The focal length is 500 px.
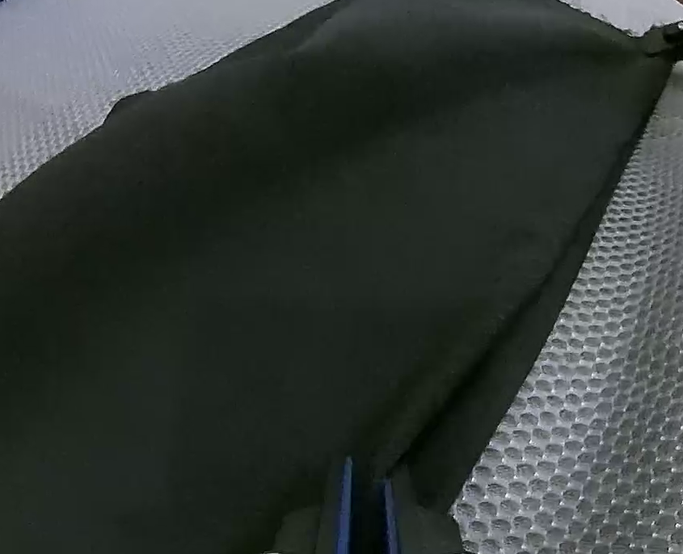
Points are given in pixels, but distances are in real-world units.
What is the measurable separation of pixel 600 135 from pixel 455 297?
11.7cm

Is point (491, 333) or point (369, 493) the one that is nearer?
point (369, 493)

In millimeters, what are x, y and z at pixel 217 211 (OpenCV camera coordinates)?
(-40, -22, 157)

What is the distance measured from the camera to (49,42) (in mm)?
269

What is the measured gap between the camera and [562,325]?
14.4cm

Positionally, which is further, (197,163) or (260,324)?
(197,163)

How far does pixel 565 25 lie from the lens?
0.796 ft

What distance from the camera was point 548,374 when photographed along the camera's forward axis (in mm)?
136

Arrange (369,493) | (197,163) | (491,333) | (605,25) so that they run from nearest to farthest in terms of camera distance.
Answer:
(369,493) < (491,333) < (197,163) < (605,25)

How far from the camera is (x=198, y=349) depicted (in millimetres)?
135

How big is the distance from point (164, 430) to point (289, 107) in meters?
0.118

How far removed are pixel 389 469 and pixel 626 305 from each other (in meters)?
0.098

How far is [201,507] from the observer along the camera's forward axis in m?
0.114

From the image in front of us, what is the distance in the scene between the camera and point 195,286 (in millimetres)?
145

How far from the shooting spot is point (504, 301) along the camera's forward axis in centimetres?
14.1

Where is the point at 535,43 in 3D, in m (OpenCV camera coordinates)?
(0.096, -0.122, 0.223)

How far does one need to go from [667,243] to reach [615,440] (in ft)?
0.277
